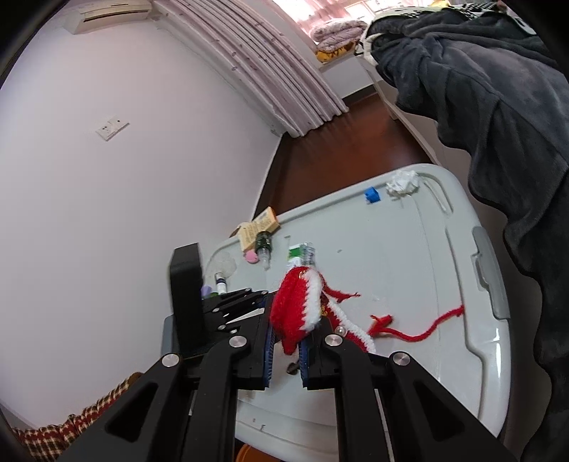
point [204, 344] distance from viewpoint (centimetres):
17.0
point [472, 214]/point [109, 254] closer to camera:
point [472, 214]
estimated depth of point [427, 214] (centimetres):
25.8
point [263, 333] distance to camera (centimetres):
8.6
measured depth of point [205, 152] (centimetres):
107.8
